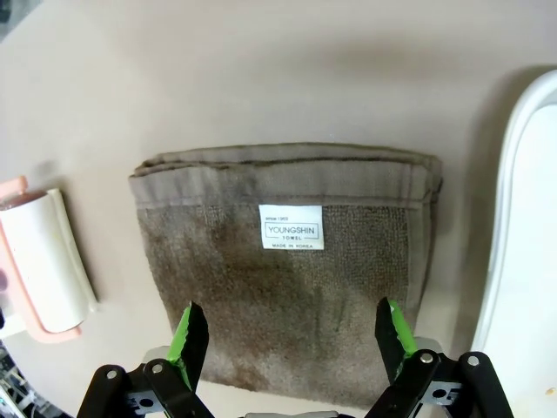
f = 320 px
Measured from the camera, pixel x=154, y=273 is 0.193m away.
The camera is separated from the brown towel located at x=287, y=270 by 0.162m.
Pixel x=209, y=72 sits 0.152m from the camera.
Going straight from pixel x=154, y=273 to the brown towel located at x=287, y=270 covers 0.091m.
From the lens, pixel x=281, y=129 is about 0.152m away.
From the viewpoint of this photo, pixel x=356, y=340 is 0.167m away.
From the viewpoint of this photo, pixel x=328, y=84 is 0.138m away.
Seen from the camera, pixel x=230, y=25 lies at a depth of 0.140m.
